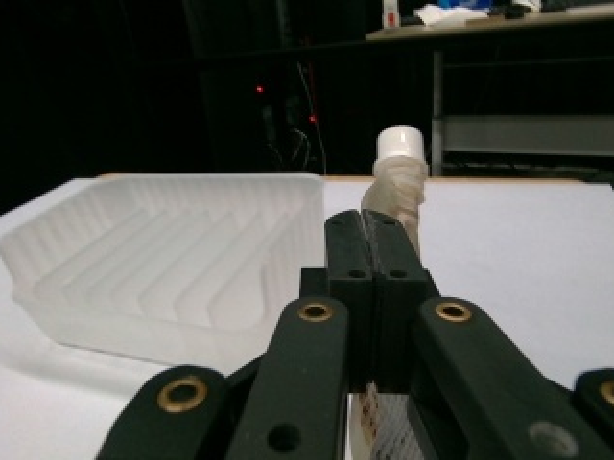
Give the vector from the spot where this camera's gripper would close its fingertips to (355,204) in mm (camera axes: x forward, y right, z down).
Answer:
(372, 44, -37)

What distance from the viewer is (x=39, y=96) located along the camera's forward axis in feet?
4.092

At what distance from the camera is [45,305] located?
31.0cm

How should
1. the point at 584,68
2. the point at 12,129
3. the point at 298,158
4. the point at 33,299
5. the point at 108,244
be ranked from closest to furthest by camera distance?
the point at 33,299 → the point at 108,244 → the point at 12,129 → the point at 584,68 → the point at 298,158

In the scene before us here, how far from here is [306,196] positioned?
341 mm

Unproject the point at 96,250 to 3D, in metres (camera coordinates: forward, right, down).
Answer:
(0.352, -0.174, 0.017)

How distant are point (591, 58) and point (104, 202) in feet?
5.962

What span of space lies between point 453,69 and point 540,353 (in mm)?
1693

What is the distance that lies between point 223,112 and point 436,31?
0.822 m

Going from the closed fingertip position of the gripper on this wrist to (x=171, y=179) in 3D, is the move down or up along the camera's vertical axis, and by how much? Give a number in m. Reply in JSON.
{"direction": "up", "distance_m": 0.053}

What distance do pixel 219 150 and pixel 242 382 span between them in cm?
161.0

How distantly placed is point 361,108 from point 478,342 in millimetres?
1934

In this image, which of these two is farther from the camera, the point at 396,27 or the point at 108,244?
the point at 396,27

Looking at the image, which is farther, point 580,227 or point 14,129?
point 14,129

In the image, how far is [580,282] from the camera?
30.8 centimetres

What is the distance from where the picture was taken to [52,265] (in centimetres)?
35.3

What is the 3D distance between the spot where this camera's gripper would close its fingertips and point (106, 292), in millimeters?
241

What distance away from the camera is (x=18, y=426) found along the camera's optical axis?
0.279 metres

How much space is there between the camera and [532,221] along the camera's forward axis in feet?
1.286

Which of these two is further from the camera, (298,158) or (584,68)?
(298,158)

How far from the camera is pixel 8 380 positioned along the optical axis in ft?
1.046

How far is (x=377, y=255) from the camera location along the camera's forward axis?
0.284 ft

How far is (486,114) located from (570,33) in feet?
2.202

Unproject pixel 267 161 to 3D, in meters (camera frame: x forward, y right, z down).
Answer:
(1.883, -0.174, -0.306)

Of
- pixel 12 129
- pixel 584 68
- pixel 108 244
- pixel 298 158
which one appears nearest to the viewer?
pixel 108 244

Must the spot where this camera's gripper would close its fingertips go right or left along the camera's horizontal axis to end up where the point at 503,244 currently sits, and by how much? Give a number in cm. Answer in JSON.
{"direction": "right", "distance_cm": 16.3}

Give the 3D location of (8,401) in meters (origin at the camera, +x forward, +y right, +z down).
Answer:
(0.301, -0.210, 0.121)
